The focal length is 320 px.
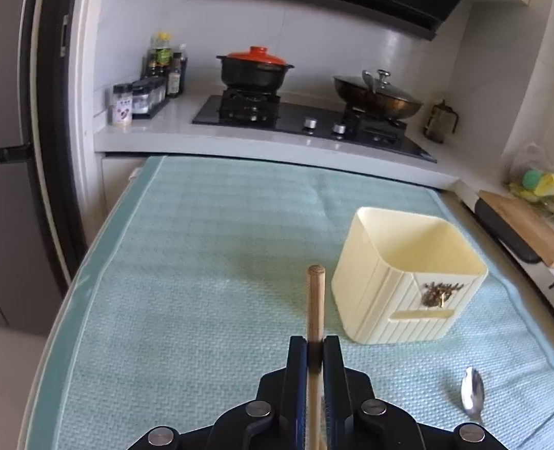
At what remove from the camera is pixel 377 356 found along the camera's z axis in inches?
13.64

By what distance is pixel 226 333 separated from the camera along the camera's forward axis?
35.2 centimetres

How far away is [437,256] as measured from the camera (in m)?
0.41

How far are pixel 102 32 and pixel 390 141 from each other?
918 mm

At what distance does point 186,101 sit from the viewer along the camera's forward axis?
3.359 ft

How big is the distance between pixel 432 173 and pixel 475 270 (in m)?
0.56

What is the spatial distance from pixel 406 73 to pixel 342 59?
0.953ft

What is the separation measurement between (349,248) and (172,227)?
0.29m

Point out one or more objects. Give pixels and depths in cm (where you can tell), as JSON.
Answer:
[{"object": "teal mat", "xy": [191, 284], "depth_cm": 40.5}, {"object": "wooden chopstick", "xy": [315, 294]}]

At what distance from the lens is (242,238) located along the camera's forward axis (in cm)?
50.9

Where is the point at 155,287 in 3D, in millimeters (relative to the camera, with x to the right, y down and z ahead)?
(-162, 78, 391)

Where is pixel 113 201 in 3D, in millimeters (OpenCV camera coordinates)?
(-462, -78, 809)

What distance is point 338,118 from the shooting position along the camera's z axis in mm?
1108

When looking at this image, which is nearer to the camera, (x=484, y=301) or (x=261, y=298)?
(x=261, y=298)

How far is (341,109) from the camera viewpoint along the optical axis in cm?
126.1

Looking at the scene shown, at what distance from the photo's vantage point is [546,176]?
734 millimetres

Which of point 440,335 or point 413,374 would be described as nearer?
point 413,374

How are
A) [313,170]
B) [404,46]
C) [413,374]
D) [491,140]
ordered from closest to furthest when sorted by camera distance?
[413,374] < [313,170] < [491,140] < [404,46]
